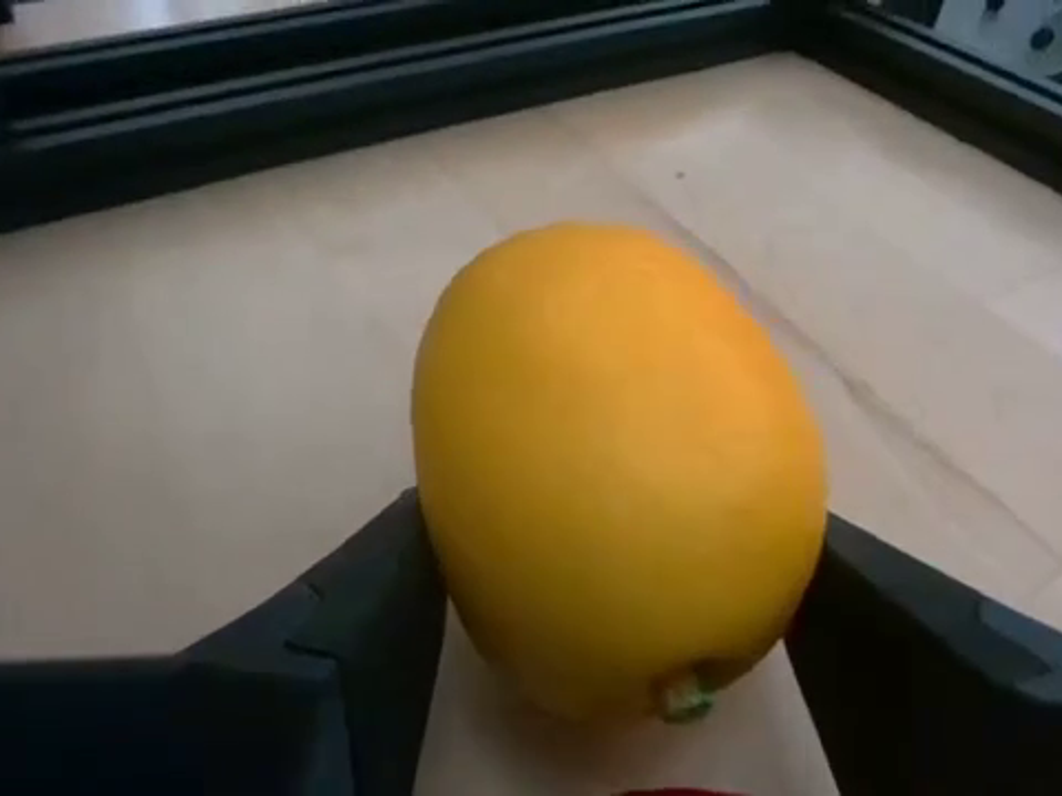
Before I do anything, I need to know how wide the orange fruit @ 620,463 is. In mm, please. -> 49 millimeters
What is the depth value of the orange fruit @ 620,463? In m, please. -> 0.075 meters
